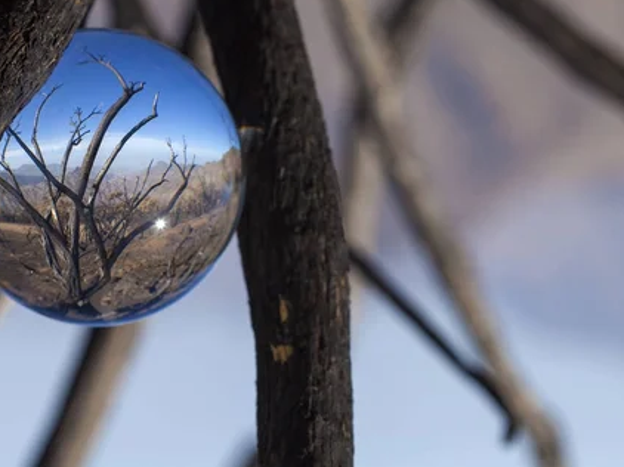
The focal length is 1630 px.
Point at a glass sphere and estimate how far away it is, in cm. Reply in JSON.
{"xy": [108, 183], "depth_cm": 43.5}
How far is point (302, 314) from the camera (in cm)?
47.6
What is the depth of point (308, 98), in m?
0.501
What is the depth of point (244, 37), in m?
0.504
